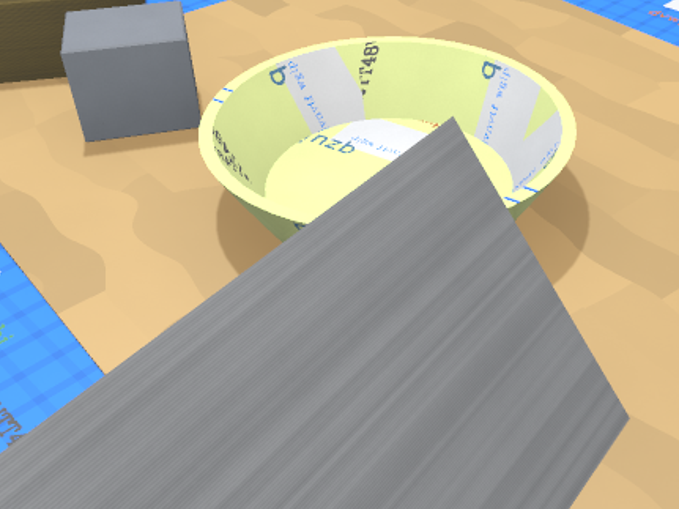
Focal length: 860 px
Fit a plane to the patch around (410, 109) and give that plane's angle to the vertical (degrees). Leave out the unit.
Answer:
30
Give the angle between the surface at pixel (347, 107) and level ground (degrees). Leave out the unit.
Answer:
60
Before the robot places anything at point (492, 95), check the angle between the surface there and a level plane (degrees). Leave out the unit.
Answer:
61
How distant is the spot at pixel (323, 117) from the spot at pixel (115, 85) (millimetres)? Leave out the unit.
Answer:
81
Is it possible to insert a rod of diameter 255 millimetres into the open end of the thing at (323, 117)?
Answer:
No
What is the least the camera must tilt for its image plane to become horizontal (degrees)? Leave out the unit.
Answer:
51
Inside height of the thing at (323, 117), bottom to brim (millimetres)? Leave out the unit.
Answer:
27
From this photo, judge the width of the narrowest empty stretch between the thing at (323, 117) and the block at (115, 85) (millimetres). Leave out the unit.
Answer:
24
